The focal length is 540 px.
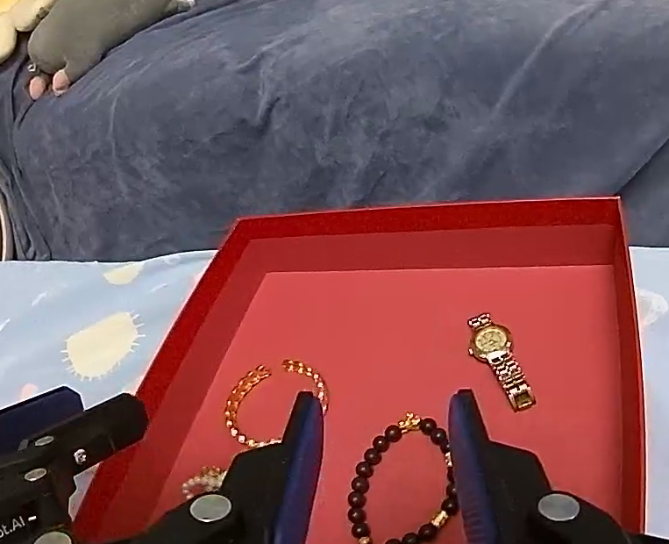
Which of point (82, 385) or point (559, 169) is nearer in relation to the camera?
point (82, 385)

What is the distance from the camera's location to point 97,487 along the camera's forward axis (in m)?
0.232

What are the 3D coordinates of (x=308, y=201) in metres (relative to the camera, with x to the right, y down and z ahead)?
(-0.042, -0.111, 0.851)

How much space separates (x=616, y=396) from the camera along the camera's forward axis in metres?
0.228

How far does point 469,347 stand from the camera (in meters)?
0.280

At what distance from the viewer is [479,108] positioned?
663mm

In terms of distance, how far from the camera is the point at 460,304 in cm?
30.3

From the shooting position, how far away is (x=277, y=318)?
342mm

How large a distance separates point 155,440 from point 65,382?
0.138 m

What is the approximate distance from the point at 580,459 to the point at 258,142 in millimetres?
717

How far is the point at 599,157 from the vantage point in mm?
623

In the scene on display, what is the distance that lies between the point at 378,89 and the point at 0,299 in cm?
54.1

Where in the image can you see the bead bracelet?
(406, 485)

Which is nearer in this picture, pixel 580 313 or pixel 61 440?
pixel 61 440

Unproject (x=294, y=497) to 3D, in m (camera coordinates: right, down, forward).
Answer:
(-0.008, 0.039, 0.089)

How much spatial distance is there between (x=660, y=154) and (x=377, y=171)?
0.396 metres

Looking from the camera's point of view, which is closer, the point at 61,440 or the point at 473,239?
the point at 61,440

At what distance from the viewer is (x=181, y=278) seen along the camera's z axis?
401mm
